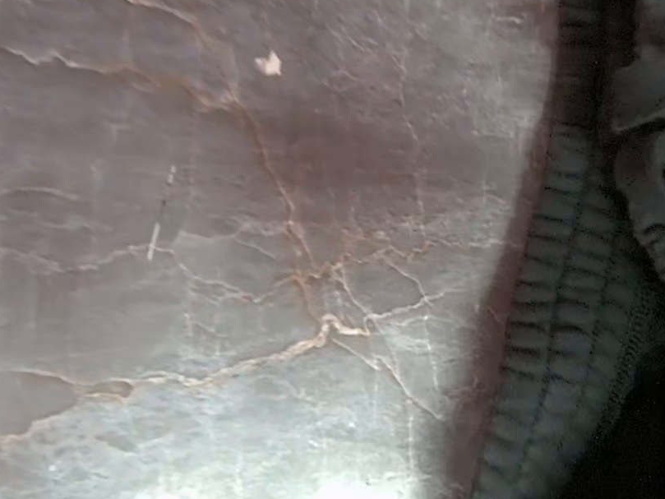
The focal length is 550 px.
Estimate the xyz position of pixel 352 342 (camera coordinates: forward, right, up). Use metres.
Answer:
(0.176, 0.007, -0.027)

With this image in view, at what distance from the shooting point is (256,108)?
0.17 m

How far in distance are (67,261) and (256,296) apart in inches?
1.89

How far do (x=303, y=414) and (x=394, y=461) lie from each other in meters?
0.03

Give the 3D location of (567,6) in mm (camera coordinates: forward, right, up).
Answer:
(168, 75, 74)

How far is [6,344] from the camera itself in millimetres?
179

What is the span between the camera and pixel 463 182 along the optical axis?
0.17m

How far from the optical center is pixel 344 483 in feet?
0.58

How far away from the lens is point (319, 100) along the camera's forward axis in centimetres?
17.4

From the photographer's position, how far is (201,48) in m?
0.17

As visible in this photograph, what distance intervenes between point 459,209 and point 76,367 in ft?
0.38

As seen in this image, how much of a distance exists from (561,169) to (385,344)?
0.252ft

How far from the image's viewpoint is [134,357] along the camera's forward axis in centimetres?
17.8

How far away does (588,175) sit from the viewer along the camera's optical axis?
0.17 m

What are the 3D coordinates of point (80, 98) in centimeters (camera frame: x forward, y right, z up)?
(17.7, -6.2, 3.7)

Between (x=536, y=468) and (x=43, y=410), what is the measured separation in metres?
0.14

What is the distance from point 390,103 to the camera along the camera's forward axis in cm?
17.3
